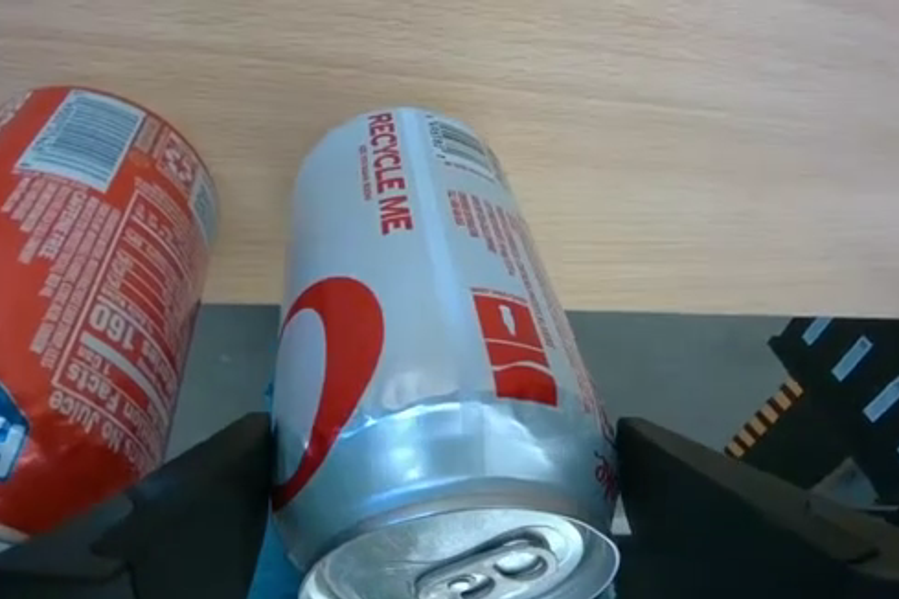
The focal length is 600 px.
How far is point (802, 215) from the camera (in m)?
0.21
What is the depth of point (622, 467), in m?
0.10
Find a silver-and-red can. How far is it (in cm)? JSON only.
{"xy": [445, 497], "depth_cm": 8.6}
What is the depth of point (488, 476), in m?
0.09
